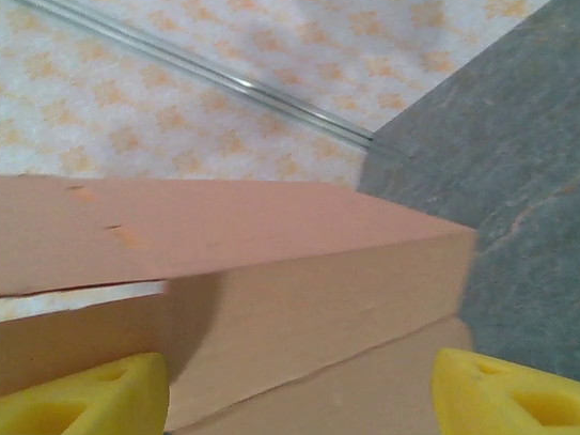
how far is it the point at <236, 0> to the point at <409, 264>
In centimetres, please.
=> 61.1
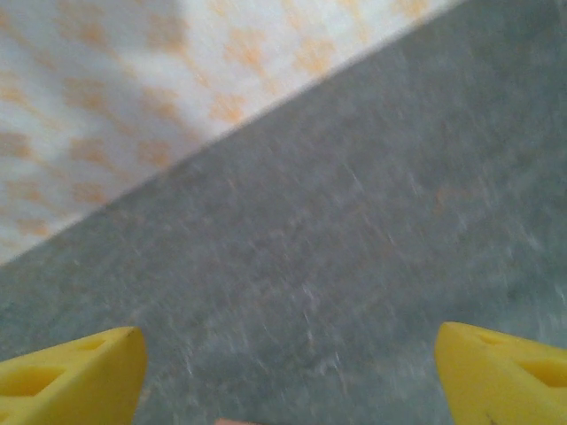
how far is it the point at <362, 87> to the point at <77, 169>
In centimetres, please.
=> 45.1
